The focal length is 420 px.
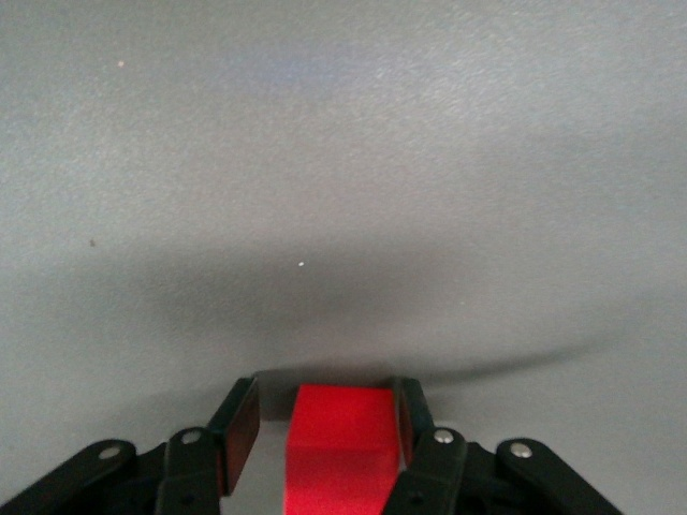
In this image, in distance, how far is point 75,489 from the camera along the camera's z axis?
9.3cm

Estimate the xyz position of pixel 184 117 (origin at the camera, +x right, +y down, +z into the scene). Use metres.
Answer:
(-0.053, -0.047, 0.136)

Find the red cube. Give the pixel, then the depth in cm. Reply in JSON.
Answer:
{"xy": [341, 444], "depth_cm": 12.3}

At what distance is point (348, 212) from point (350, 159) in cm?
1.8

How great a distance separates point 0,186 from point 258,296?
9.5cm

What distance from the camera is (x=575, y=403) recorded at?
0.509ft

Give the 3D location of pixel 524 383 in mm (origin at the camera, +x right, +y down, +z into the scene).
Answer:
(66, 46, 154)

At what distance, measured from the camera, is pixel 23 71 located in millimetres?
133

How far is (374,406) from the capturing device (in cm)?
14.2

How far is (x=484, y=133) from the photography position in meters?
0.137

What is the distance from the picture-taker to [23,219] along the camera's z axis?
5.60 inches

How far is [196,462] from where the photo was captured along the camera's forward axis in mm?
101

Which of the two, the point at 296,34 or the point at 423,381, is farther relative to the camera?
the point at 423,381

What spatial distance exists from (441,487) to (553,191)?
4.03 inches

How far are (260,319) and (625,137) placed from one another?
0.456ft

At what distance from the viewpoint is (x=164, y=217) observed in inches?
5.60

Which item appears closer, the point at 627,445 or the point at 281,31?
the point at 281,31
